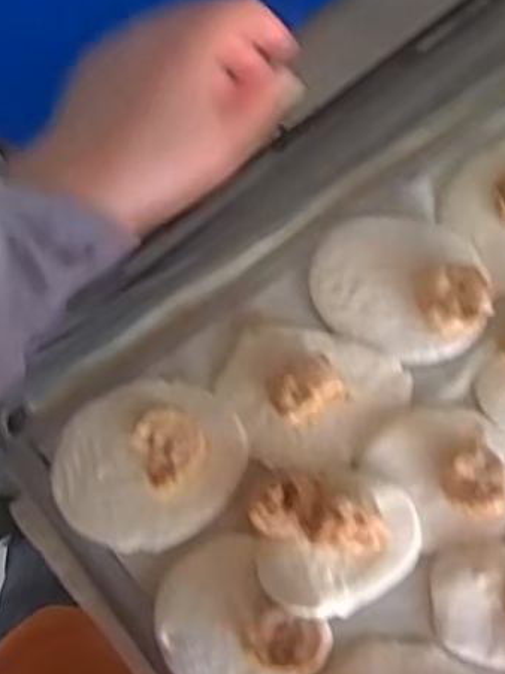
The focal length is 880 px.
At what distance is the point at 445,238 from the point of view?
533 millimetres

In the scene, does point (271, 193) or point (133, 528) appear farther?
point (271, 193)

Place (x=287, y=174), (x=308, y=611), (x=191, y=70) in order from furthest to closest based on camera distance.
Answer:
1. (x=287, y=174)
2. (x=308, y=611)
3. (x=191, y=70)

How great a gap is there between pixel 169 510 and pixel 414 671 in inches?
6.92

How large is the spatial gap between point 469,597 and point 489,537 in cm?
3.8

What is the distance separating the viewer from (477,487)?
50.2 centimetres

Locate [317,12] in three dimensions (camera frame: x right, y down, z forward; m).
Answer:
(0.046, -0.226, 0.631)

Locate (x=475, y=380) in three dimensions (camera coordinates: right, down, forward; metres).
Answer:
(0.137, 0.027, 0.537)

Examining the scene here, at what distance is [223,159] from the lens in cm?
41.3

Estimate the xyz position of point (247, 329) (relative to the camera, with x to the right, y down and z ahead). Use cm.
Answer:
(-0.3, -0.4, 53.0)

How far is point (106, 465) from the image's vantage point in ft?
1.684

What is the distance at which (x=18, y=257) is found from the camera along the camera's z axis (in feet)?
1.165

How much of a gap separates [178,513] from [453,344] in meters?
0.193

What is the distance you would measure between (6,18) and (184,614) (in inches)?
17.37

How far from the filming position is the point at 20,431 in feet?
1.750

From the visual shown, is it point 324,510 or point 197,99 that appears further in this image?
point 324,510

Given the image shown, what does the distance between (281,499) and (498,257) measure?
198mm

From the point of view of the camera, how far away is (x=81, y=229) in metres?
0.377

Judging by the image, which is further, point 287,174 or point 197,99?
point 287,174

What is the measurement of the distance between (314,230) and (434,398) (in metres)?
0.126

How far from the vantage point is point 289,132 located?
25.07 inches

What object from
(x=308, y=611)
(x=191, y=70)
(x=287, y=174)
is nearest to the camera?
(x=191, y=70)

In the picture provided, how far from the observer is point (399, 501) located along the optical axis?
20.38 inches
